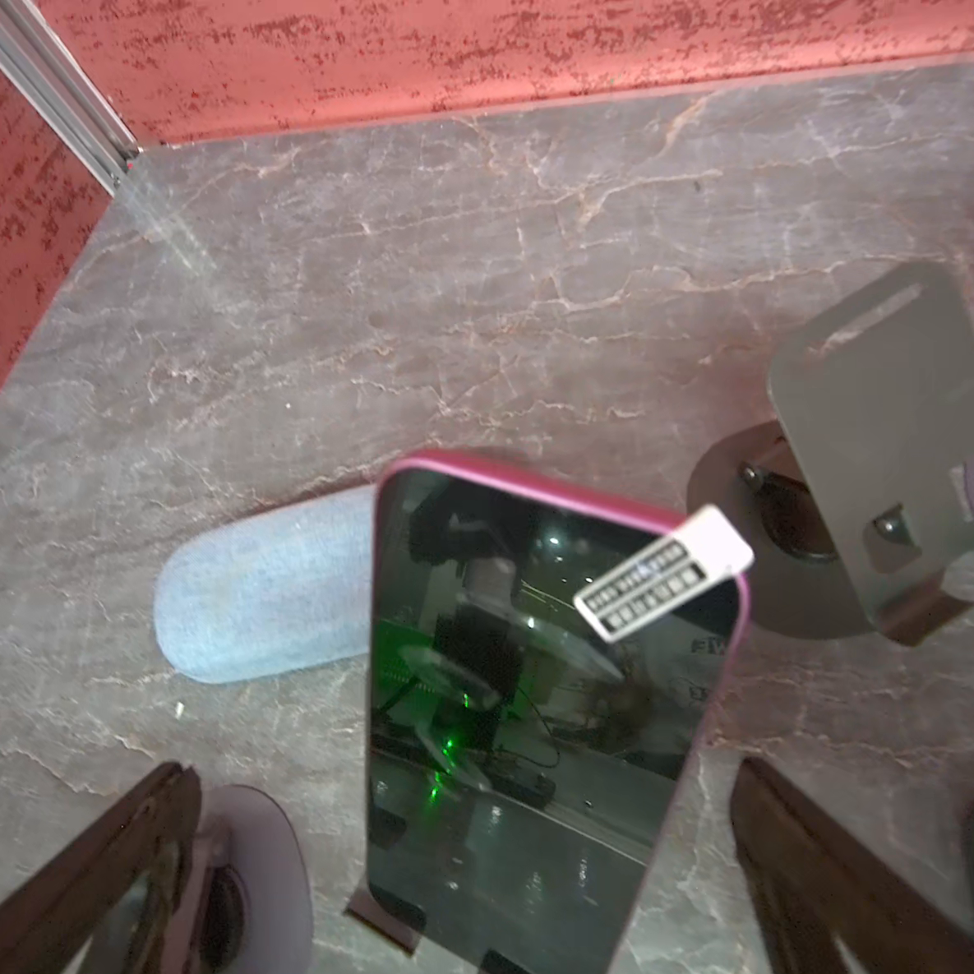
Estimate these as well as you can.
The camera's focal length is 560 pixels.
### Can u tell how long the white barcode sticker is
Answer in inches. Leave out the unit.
1.2

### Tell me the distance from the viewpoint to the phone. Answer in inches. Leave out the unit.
4.7

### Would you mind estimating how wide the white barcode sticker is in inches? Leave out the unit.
0.4

